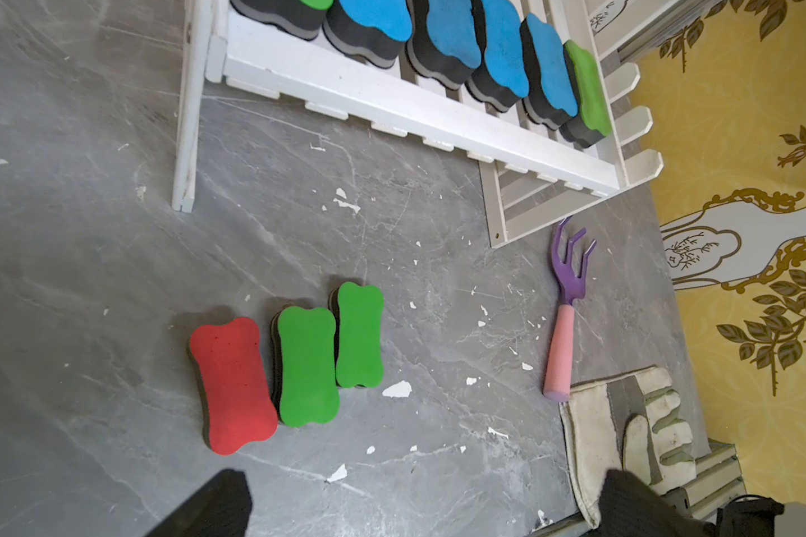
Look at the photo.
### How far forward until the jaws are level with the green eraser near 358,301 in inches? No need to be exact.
7

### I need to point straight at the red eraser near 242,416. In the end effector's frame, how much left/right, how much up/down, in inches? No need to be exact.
4 to the left, then 3 down

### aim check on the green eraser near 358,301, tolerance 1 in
nope

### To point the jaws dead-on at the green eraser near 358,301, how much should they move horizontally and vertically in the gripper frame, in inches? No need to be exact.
2 to the left, then 2 down

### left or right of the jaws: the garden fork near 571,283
right

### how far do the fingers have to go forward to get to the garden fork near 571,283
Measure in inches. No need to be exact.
13

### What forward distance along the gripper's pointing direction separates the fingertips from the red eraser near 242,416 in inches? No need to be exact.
4

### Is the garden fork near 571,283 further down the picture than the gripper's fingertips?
nope

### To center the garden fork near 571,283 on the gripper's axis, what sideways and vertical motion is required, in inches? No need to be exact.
7 to the right, then 5 down

